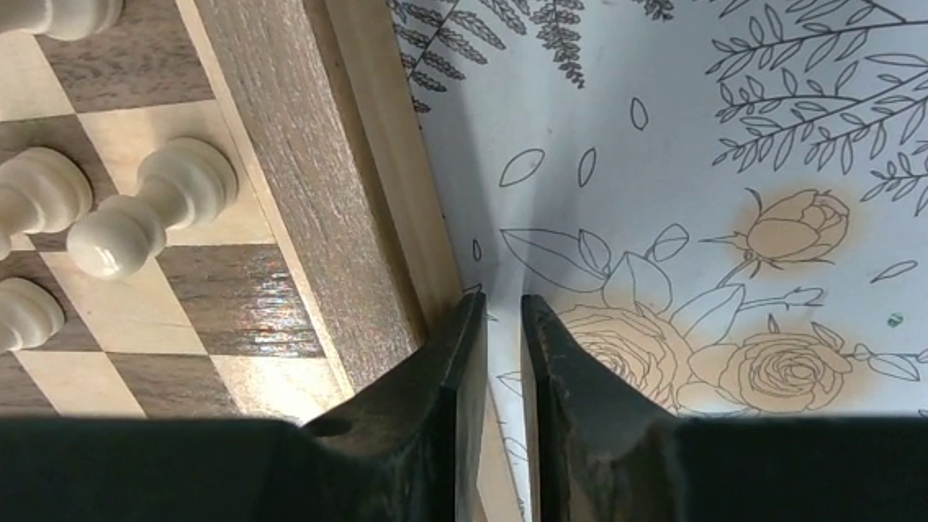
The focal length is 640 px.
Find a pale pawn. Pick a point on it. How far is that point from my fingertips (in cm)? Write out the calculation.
Where the fingertips would meet: pixel (498, 311), depth: about 14.9 cm
Pale pawn: pixel (189, 180), depth: about 13.0 cm
Ahead = object depth - fingertip depth = 13.0 - 14.9 = -1.9 cm
Right of the fingertips: about -6.3 cm
Down from the fingertips: about -2.9 cm
Distance = sqrt(ahead^2 + right^2 + down^2) = sqrt((-1.9)^2 + (-6.3)^2 + (-2.9)^2) = 7.2 cm
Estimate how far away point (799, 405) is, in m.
0.15
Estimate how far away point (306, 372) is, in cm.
16.0
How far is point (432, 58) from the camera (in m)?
0.12
